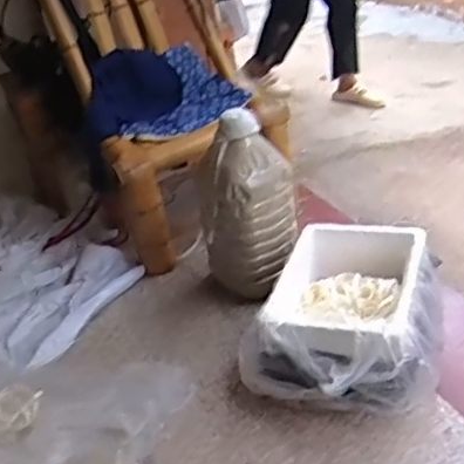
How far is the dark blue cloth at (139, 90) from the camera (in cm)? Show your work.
Edge pixels: (90, 97), (181, 97)
True size: about 22.9 cm
Size in the image = 181 - 90 = 91 px
Focal length: about 660 px
Depth = focal length * true size / size in the image = 660 * 22.9 / 91 = 166.1 cm
